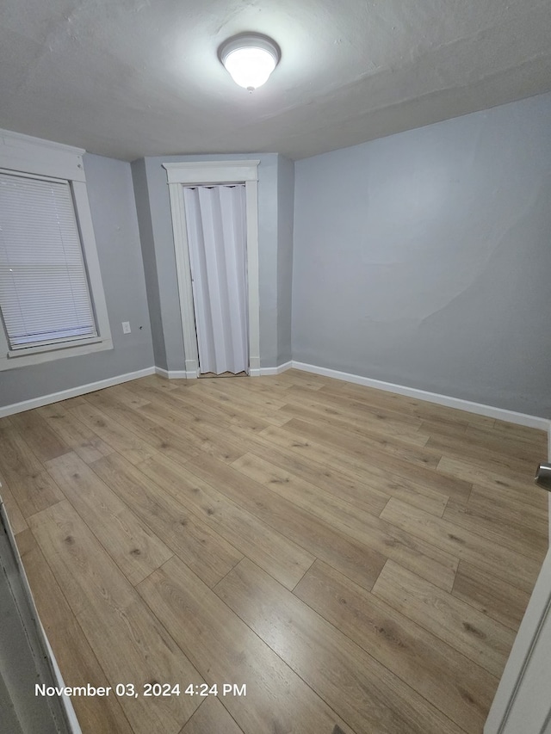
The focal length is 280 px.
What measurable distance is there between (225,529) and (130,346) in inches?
99.3

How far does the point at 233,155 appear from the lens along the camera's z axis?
272 cm

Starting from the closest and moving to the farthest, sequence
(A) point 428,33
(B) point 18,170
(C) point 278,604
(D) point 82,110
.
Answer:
(C) point 278,604
(A) point 428,33
(D) point 82,110
(B) point 18,170

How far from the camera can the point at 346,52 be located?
143cm

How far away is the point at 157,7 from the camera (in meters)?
1.16

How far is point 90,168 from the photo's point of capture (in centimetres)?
264

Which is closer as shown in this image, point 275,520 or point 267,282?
point 275,520

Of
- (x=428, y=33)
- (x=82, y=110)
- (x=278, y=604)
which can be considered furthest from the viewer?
(x=82, y=110)

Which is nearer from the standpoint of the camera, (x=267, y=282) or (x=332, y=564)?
(x=332, y=564)

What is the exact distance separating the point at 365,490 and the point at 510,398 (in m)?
1.58

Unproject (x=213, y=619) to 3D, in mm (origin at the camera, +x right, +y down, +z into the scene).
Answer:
(-228, 925, 1036)

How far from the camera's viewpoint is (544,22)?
1.26 metres

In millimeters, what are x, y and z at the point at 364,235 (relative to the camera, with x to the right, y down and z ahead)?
(845, -1249, 2688)

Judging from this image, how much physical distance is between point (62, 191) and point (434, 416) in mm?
3804

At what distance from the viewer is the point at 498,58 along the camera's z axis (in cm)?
148

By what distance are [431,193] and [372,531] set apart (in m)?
2.51

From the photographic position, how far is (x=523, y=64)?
5.01 feet

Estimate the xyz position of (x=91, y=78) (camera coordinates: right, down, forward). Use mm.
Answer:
(-1017, -1596, 1569)

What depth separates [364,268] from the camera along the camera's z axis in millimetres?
2766

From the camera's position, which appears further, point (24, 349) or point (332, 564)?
point (24, 349)

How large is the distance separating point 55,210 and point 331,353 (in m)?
2.94

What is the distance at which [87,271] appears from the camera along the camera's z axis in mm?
2760

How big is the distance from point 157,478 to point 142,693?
3.19 ft
